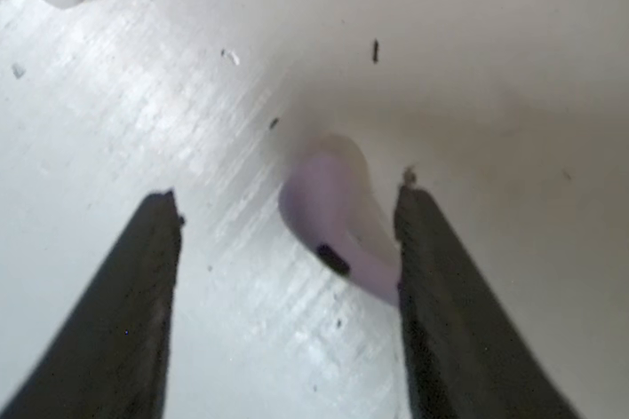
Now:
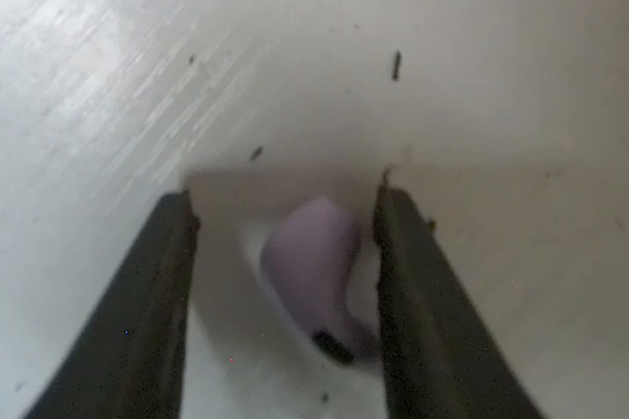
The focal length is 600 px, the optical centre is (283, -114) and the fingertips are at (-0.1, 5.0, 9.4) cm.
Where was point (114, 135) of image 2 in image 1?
[169, 113]
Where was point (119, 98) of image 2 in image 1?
[171, 84]
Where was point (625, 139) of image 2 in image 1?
[563, 102]
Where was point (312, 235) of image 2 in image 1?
[316, 178]
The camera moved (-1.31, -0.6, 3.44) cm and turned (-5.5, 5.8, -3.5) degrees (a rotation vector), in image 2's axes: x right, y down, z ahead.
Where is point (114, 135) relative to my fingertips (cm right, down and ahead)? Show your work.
Match in image 1: (169, 113)
Lens distortion: small
With the camera's turn undone = (169, 113) rotated by (5.5, -5.8, 3.5) degrees = (97, 45)
Disparity in y = 45 − 135 = -90 px
Pixels from centre = 45 − (-114) = 159 px
Depth = (focal length × move down − pixels from centre × move ahead) ÷ disparity = (600 × (-0.6) − 159 × 3.44) ÷ (-90) = (-360 − 546.96) ÷ (-90) = -906.96 ÷ (-90) = 10.1 cm
Right of the camera ≈ -2.9 cm
Down from the camera ≈ 3.9 cm
From the fingertips = (right, down, depth) − fingertips = (-2.9, 3.9, 10.1) − (-0.1, 5.0, 9.4) = (-2.8, -1.1, 0.7) cm
Would the fingertips close on that exact spot? maybe
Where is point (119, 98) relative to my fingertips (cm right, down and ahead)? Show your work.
Match in image 1: (171, 84)
Lens distortion: small
With the camera's turn undone = (171, 84) rotated by (5.5, -5.8, 3.5) degrees = (100, 17)
Disparity in y = 17 − 98 = -81 px
Pixels from centre = 17 − (-114) = 131 px
Depth = (focal length × move down − pixels from centre × move ahead) ÷ disparity = (600 × (-0.6) − 131 × 3.44) ÷ (-81) = (-360 − 450.64) ÷ (-81) = -810.64 ÷ (-81) = 10.0 cm
Right of the camera ≈ -2.8 cm
Down from the camera ≈ 3.3 cm
From the fingertips = (right, down, depth) − fingertips = (-2.8, 3.3, 10.0) − (-0.1, 5.0, 9.4) = (-2.7, -1.7, 0.6) cm
Would the fingertips close on that exact spot? maybe
